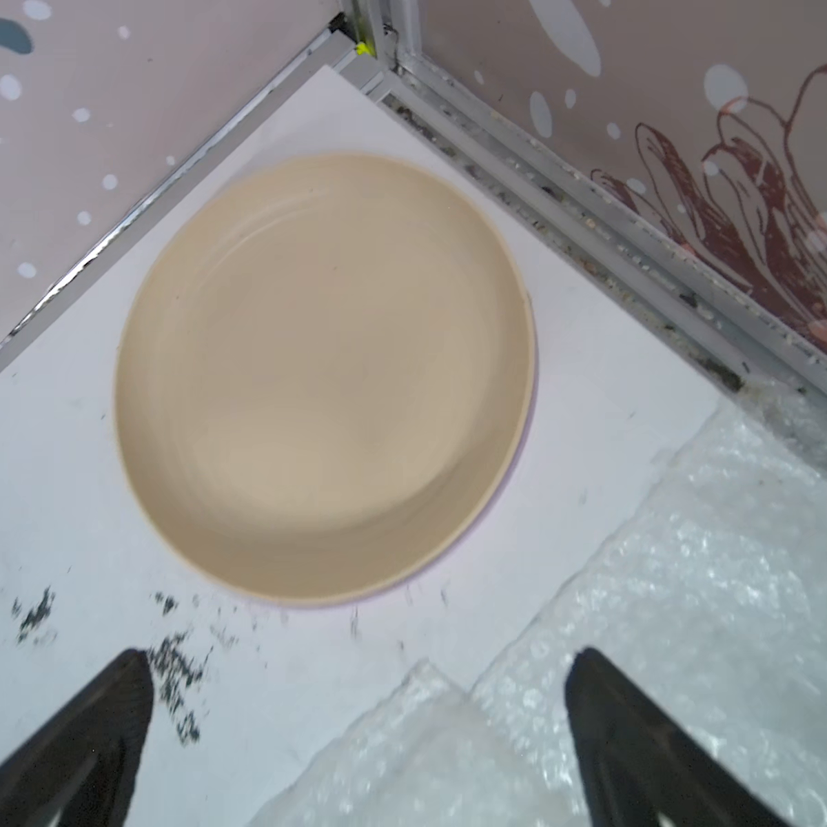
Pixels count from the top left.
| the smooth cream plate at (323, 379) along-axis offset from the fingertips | 14.4 cm |
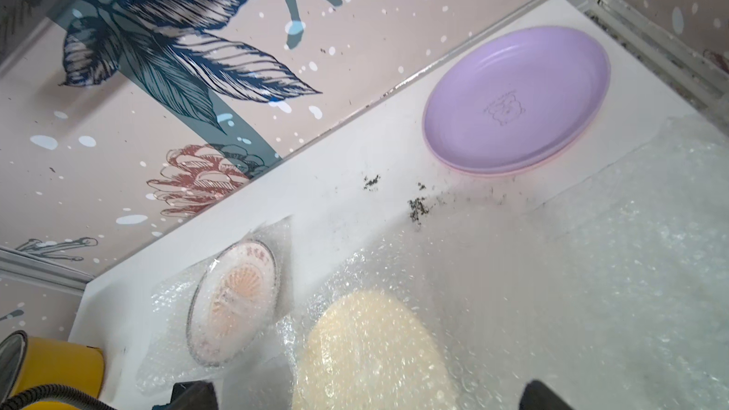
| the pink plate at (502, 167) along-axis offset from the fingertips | 25.3 cm |
